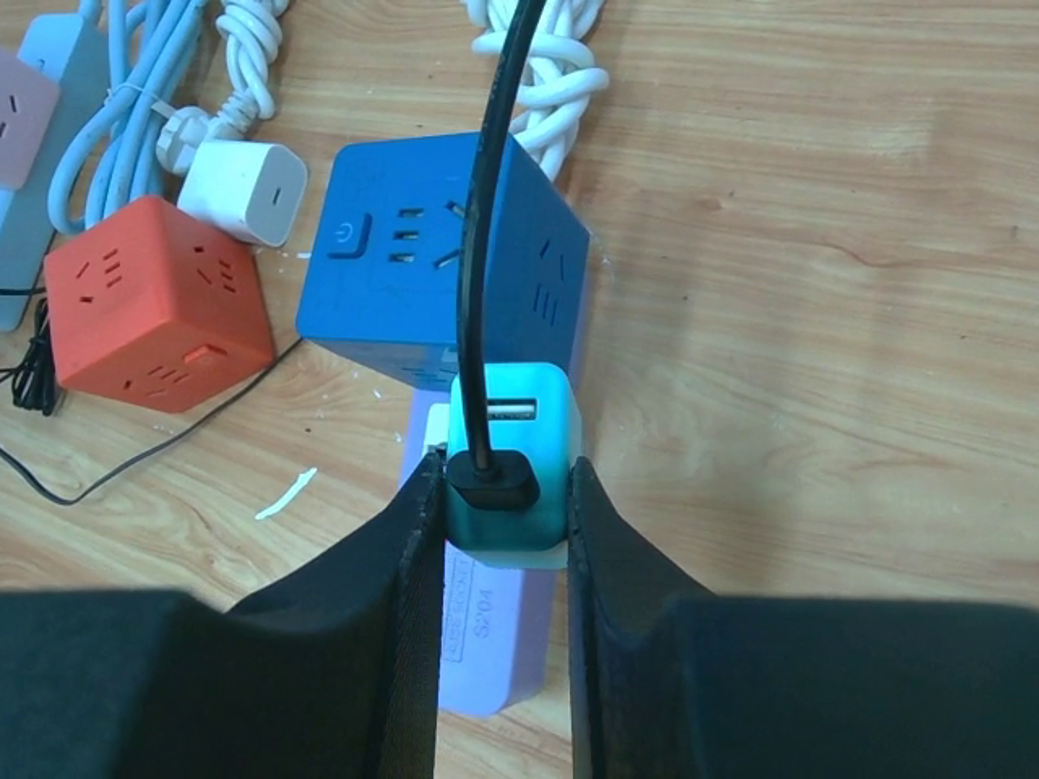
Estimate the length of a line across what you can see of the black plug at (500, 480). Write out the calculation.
Real size ≈ 1.6 cm
Edge pixels: (448, 480), (536, 480)
Apparent size = 536 - 448 = 88 px
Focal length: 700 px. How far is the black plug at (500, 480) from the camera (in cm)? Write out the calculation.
Depth = focal length × real size / apparent size = 700 × 1.6 / 88 = 12.7 cm
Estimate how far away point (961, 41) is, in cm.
24.0
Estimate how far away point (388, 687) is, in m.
0.076
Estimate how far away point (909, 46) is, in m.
0.246
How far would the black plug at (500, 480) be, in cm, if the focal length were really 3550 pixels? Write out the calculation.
Depth = focal length × real size / apparent size = 3550 × 1.6 / 88 = 64.5 cm
